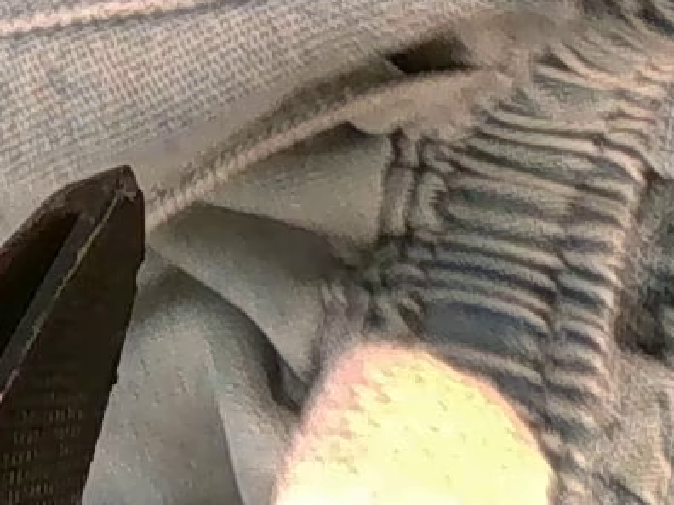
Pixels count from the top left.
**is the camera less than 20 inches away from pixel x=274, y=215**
Yes

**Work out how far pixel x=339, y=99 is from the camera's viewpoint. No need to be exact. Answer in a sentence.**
The estimated depth of pixel x=339, y=99 from the camera is 7 inches.

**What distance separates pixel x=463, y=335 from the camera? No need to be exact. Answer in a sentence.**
Pixel x=463, y=335 has a depth from the camera of 7 inches.

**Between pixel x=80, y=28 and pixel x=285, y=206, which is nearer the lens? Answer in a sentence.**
Comparing pixel x=285, y=206 with pixel x=80, y=28, the nearer to the camera is pixel x=80, y=28.

